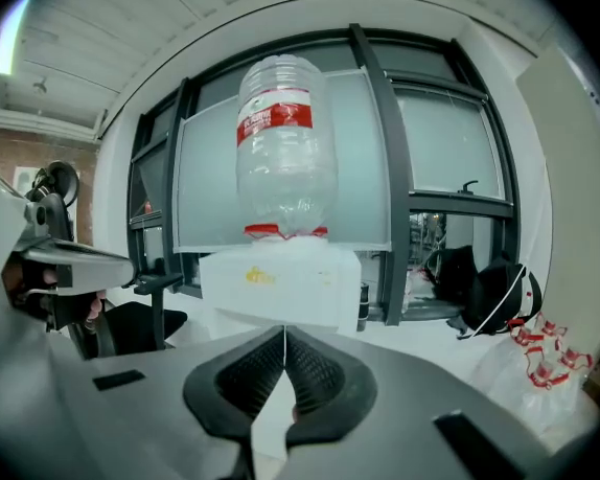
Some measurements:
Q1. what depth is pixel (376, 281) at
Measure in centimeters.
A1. Approx. 89.6cm.

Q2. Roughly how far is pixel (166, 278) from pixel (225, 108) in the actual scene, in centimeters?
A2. Approx. 126.2cm.

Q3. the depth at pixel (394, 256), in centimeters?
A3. Approx. 72.4cm.

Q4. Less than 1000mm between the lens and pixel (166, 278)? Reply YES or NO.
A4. YES.

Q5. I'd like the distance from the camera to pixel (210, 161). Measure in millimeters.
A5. Approx. 999mm.

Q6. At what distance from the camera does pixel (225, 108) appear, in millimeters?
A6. Approx. 947mm.

